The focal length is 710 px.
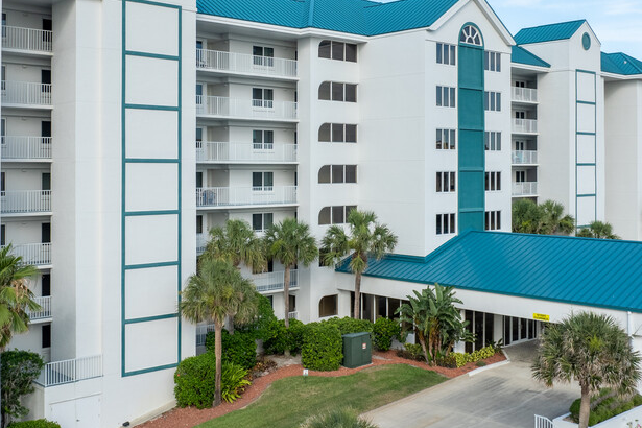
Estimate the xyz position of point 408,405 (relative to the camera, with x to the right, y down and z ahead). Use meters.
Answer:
(3.84, 8.49, 32.16)

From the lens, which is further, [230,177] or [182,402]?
[230,177]

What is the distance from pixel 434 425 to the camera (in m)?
29.8

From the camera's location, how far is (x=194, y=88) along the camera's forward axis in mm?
35383

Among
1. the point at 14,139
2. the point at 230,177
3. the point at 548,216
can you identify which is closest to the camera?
the point at 14,139

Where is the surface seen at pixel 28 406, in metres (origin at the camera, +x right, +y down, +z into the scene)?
(-12.65, 8.34, 29.97)

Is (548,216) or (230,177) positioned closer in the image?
(230,177)

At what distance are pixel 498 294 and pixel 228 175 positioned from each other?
53.3ft

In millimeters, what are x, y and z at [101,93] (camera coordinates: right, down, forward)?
(-10052, -5531, 31709)

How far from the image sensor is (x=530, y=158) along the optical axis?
59225 millimetres

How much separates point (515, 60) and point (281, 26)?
22.9m

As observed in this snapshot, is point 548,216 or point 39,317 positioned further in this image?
point 548,216

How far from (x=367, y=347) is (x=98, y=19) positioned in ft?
69.6

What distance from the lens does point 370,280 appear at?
43.8 meters

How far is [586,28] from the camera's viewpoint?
58.2m

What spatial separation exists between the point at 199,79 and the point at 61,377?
59.6 feet

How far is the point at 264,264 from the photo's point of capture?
36954 mm

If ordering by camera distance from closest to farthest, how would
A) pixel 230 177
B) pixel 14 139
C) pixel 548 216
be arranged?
1. pixel 14 139
2. pixel 230 177
3. pixel 548 216

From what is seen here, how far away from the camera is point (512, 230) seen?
5324 cm

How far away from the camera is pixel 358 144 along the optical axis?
46363mm

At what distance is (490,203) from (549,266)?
11.8 metres

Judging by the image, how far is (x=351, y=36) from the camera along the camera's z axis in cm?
4431

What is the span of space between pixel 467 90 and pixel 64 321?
94.7 ft
